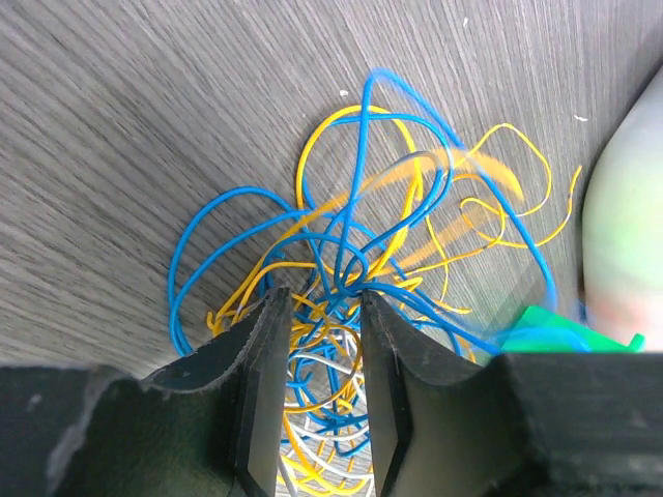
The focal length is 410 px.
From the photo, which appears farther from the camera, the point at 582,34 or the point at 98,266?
the point at 582,34

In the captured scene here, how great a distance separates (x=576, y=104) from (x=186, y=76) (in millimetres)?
261

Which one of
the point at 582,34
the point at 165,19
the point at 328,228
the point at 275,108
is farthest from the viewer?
the point at 582,34

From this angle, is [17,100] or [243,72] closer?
[17,100]

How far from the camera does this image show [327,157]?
14.9 centimetres

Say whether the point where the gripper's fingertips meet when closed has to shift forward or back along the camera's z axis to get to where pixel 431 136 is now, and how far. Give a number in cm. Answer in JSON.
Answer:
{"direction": "forward", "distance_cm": 3.3}

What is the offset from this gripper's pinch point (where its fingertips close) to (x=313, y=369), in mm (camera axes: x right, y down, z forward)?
(-5, 35, 32)

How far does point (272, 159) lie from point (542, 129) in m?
0.19

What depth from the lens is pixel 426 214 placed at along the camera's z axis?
0.644 feet

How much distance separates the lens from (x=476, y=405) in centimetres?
4.2

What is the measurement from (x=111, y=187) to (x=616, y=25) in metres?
0.32

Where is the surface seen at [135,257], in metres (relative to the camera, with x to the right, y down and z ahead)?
(-0.057, 0.002, 0.116)

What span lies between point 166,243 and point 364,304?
0.209 ft

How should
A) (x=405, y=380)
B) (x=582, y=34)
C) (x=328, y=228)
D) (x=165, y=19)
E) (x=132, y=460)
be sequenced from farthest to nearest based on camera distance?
(x=582, y=34) > (x=328, y=228) > (x=165, y=19) > (x=405, y=380) > (x=132, y=460)

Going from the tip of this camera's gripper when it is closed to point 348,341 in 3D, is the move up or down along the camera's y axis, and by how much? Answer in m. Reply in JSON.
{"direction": "down", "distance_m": 0.020}

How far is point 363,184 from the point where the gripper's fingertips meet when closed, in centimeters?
5.0

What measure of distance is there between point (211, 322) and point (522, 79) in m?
0.20

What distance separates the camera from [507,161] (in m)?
0.23

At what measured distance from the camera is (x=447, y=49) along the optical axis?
170 mm

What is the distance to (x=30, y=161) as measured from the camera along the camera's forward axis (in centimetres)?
9.3

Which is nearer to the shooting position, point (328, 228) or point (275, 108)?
point (275, 108)

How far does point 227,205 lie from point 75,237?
43 mm

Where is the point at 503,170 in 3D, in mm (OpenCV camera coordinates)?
(99, -47, 235)

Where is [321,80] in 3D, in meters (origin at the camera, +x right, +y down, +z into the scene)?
(-0.004, -0.057, 0.136)

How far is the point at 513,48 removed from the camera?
200 millimetres

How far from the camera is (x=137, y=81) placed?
0.10 meters

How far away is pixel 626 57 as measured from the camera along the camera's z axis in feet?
0.96
